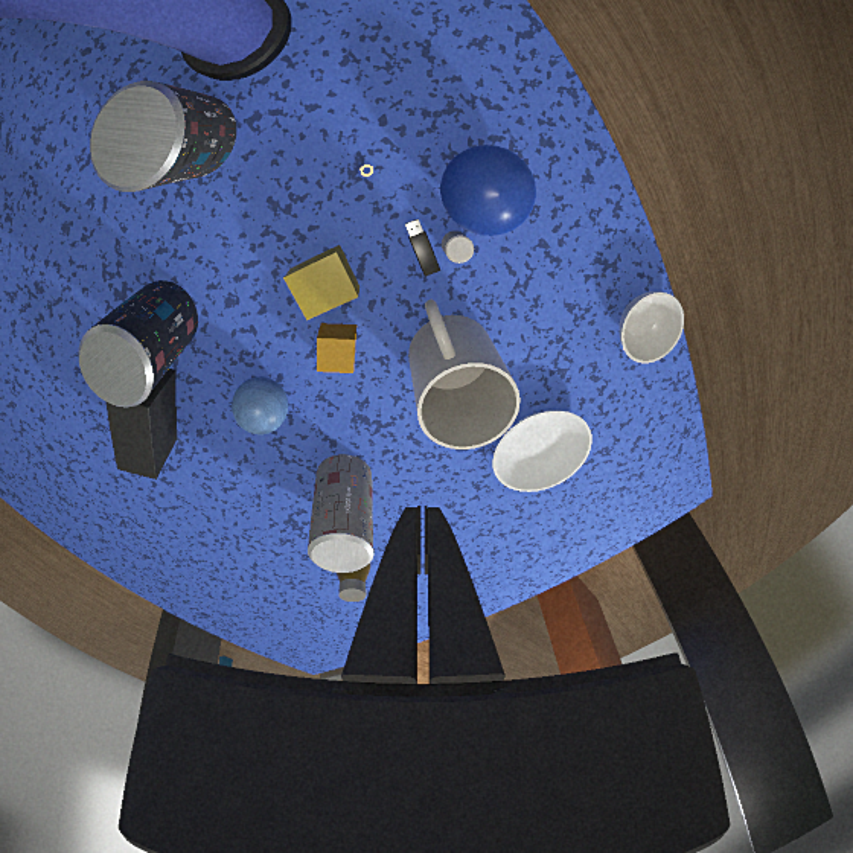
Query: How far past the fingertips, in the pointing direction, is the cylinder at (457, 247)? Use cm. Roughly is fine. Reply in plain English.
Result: Moving straight along its axis, the tool tip reaches the level of the cylinder at (457, 247) after 25 cm.
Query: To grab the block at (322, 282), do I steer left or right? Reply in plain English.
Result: With the gripper as reference, the block at (322, 282) sits to the left.
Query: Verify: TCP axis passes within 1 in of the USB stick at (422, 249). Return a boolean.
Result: True
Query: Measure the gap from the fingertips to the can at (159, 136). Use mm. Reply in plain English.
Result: The can at (159, 136) lies roughly 256 mm from the fingertips.
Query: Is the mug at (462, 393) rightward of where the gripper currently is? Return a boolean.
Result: True
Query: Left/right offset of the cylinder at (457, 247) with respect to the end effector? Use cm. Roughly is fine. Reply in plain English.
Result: I need to move sideways to line up with the cylinder at (457, 247), and the move is 3 cm to the right.
